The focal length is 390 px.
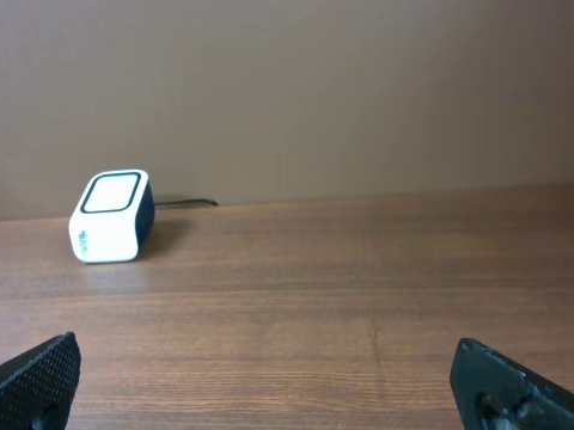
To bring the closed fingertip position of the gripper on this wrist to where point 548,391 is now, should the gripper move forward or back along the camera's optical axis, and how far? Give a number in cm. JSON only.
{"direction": "back", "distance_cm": 2.6}

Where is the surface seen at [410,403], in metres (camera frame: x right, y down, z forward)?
(0.091, 0.139, 0.291)

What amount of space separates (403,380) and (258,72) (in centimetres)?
42.5

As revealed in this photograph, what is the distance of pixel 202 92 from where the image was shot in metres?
0.556

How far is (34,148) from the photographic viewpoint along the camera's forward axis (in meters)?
0.597

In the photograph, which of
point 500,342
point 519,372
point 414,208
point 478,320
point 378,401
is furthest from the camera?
point 414,208

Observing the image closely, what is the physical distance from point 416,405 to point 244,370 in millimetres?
136

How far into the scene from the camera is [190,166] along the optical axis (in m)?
0.610

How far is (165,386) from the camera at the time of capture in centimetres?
31.5

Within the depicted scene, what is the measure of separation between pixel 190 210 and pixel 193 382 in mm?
352

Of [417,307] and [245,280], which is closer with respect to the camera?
[417,307]

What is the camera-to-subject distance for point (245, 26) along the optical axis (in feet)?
1.689

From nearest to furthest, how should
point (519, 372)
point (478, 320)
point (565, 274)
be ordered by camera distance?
point (519, 372) < point (478, 320) < point (565, 274)

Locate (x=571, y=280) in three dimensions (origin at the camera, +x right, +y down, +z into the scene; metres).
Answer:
(0.290, 0.067, 0.411)

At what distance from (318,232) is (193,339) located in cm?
23.7

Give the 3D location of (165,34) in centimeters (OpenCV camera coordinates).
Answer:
(-16.6, -24.8, 51.9)

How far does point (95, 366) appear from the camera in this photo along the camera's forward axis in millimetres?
339

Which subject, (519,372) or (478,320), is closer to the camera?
(519,372)

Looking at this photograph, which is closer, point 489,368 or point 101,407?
point 489,368

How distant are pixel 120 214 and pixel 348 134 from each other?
0.341m

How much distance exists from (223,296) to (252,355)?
0.313ft

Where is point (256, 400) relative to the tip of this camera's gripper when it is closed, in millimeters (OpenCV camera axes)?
(-18, 110, 204)

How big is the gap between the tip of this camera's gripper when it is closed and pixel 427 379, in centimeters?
26.1

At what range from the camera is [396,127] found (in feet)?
1.896

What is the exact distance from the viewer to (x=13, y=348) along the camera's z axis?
0.364m

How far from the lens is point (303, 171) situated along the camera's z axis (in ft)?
2.007

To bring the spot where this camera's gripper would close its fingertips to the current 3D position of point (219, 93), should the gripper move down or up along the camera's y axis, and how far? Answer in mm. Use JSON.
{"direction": "up", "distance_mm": 211}
